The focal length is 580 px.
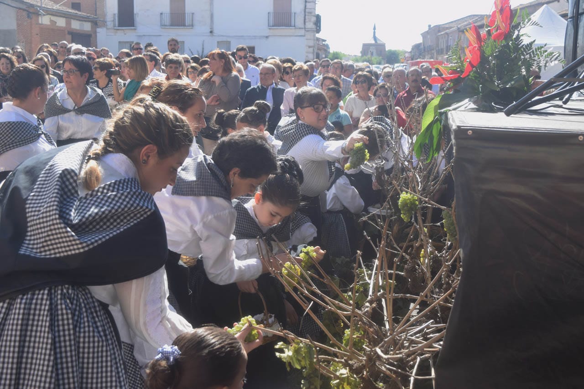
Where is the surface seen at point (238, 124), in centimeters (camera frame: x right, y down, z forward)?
(-44, -58, 483)

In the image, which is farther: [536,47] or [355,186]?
[355,186]

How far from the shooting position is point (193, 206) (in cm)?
272

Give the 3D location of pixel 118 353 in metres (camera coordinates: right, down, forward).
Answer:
(-0.52, 0.48, 1.75)

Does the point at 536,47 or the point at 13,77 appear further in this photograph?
the point at 13,77

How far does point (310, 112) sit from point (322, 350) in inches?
77.1

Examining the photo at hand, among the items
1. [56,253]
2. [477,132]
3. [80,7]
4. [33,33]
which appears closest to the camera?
[477,132]

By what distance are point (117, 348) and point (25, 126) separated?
2919 millimetres

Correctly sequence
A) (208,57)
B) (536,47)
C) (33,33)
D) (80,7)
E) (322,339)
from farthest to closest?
(80,7)
(33,33)
(208,57)
(322,339)
(536,47)

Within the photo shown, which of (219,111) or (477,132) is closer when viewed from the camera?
(477,132)

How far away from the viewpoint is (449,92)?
2.16 m

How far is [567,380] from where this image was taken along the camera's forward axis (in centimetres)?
119

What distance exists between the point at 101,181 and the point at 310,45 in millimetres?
34867

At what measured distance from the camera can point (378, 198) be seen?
5.33 metres

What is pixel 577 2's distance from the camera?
2680 millimetres

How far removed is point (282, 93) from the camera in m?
8.10

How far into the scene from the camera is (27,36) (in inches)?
1188

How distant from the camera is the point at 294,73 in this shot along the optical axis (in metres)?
8.13

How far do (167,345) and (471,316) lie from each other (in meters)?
0.98

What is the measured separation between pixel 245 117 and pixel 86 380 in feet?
10.9

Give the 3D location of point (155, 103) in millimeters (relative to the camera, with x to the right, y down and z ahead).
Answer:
(-468, -313, 1997)

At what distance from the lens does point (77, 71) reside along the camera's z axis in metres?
5.61

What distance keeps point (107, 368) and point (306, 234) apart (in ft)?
7.38
